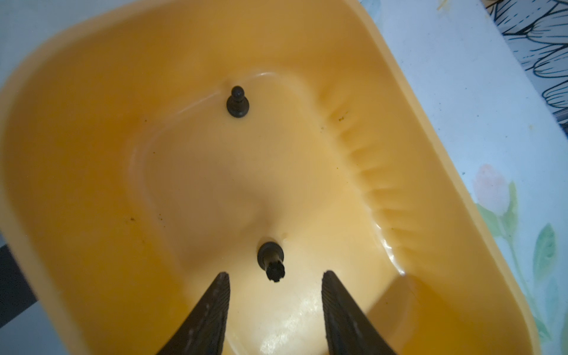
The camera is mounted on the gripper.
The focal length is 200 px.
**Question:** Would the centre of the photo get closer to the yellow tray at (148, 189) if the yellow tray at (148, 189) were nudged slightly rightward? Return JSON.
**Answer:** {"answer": "yes"}

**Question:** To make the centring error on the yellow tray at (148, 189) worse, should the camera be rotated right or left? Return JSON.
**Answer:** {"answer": "right"}

